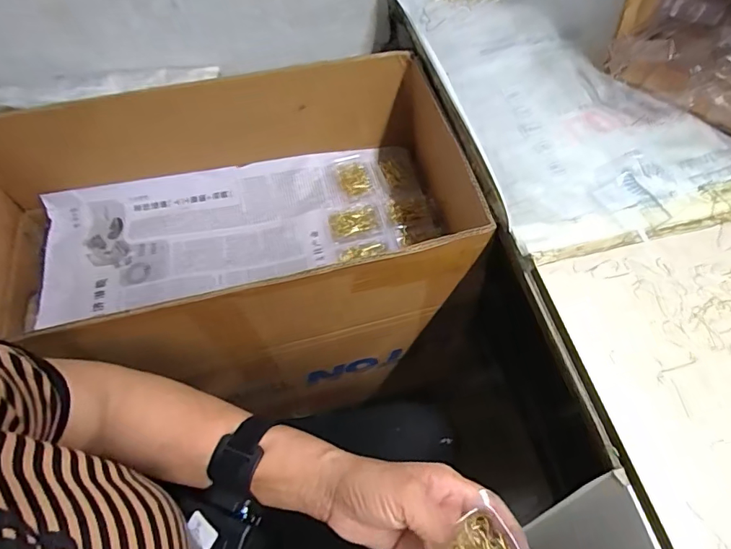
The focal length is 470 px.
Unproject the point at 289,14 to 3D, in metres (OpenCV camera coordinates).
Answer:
(-0.106, -0.372, 0.681)

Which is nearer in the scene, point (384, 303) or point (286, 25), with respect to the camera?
point (384, 303)

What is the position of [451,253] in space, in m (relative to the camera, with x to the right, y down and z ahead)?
(0.091, -0.022, 0.485)

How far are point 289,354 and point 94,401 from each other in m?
0.264

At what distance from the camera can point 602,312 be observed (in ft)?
1.319

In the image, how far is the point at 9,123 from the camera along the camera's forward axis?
23.13 inches

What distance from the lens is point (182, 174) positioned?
0.727 metres

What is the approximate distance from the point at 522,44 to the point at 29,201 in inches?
28.15

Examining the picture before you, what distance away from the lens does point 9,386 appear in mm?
293

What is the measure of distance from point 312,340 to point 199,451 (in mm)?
238

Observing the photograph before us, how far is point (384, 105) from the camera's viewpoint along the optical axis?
2.202 ft

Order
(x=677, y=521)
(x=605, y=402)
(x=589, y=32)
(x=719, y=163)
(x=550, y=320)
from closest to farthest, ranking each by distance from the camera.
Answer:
(x=677, y=521) → (x=605, y=402) → (x=550, y=320) → (x=719, y=163) → (x=589, y=32)

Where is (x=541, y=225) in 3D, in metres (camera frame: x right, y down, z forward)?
(0.176, -0.049, 0.454)

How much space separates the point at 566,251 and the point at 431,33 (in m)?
0.372

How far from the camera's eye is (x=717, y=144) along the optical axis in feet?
1.598

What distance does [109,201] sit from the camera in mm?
719

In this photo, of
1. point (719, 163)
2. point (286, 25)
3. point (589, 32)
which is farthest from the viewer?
point (286, 25)

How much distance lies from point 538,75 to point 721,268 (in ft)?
1.001

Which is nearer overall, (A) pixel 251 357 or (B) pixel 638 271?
(B) pixel 638 271

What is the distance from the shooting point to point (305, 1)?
66.8 centimetres

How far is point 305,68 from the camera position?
618 millimetres

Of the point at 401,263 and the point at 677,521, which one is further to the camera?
the point at 401,263

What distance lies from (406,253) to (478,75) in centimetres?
26.8
